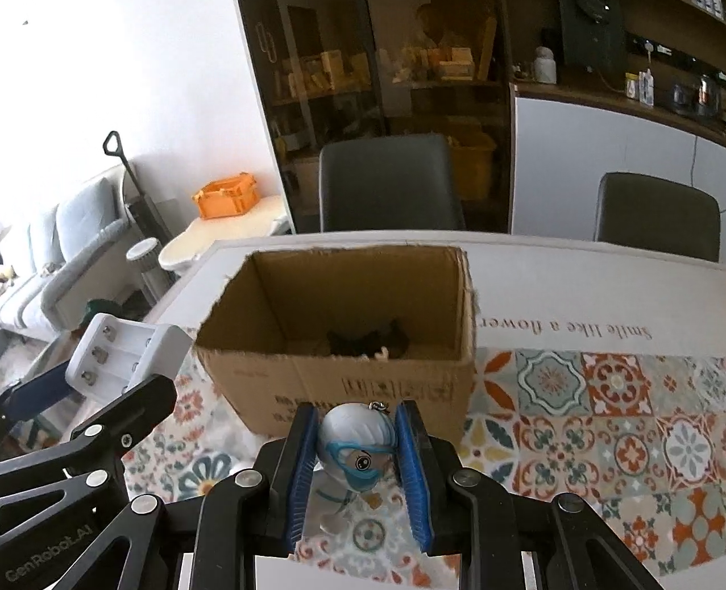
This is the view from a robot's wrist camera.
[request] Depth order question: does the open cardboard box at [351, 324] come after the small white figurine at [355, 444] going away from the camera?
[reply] yes
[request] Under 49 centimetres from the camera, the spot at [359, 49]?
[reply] no
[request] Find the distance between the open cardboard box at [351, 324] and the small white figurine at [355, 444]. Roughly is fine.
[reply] about 32 centimetres
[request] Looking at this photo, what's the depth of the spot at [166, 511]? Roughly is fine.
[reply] about 6 centimetres
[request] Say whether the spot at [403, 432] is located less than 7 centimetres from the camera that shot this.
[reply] no
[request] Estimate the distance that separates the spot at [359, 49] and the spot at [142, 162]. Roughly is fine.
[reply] about 151 centimetres
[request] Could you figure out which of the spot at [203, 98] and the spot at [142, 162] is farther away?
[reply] the spot at [142, 162]
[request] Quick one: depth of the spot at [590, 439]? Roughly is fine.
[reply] about 29 centimetres
